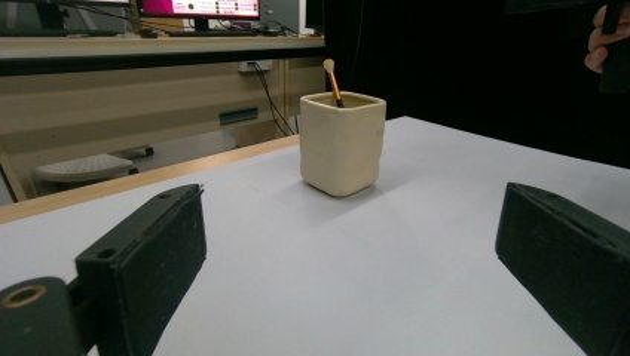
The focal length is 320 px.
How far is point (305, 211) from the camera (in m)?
0.357
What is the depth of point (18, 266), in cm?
26.9
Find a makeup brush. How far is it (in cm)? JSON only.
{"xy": [338, 100], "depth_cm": 41.0}
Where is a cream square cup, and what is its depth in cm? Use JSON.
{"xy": [342, 131], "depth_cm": 34.1}
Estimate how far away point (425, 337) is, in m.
0.214
